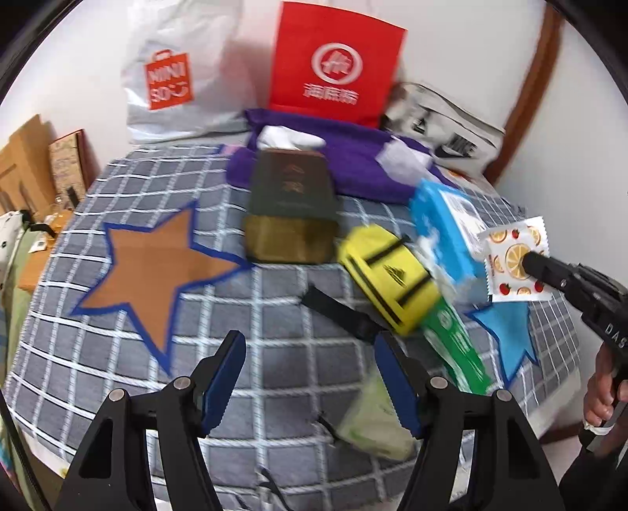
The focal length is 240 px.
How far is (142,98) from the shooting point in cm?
24.7

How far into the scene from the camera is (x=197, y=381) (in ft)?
0.238

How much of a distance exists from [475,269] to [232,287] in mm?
236

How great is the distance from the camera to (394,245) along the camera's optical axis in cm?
23.9

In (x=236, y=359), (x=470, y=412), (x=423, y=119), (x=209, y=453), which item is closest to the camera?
(x=470, y=412)

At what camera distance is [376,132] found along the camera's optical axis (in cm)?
41.4

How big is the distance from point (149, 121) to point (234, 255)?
33.0cm

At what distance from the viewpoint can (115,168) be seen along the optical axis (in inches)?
10.53

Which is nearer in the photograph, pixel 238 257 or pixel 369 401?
pixel 369 401

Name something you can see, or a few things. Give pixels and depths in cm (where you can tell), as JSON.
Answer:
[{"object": "blue tissue pack", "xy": [444, 232], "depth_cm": 23.5}, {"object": "dark green tissue box", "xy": [291, 208], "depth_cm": 18.8}, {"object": "purple towel", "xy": [353, 157], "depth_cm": 37.9}, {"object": "pale green pack", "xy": [373, 417], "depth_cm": 14.2}, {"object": "checked bedspread", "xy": [251, 315], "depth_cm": 19.5}, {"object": "white plastic bag", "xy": [177, 79]}]

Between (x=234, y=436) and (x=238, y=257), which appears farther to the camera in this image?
(x=238, y=257)

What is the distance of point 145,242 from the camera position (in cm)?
21.3

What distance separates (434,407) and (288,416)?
12.3 cm

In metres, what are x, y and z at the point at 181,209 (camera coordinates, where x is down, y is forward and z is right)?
(-0.075, 0.249, -0.152)

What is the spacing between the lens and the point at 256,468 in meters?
0.125

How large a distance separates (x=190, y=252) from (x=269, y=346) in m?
0.122

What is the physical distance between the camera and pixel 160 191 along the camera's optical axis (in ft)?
0.861

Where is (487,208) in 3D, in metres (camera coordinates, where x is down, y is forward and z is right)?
(-0.144, 0.416, 0.393)
